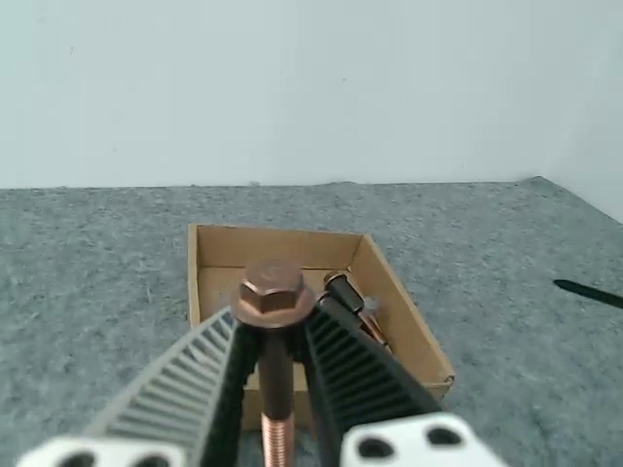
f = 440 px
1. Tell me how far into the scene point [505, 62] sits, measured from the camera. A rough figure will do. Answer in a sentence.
Point [505, 62] sits 636 mm from the camera.
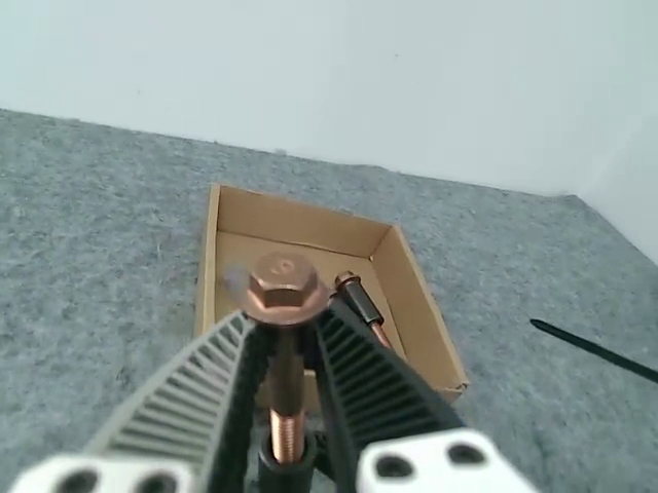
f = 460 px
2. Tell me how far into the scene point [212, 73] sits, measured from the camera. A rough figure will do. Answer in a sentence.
Point [212, 73] sits 470 mm from the camera.
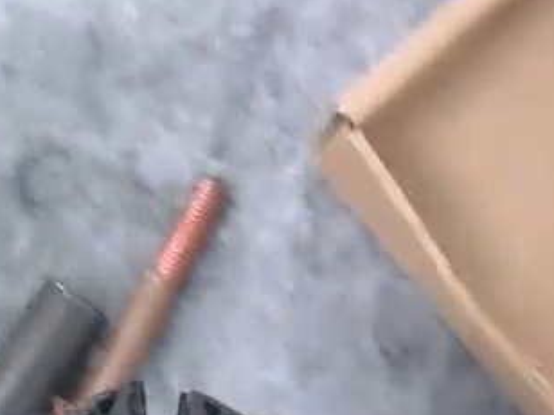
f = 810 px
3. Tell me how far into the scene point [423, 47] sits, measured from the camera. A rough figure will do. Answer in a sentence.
Point [423, 47] sits 178 mm from the camera.
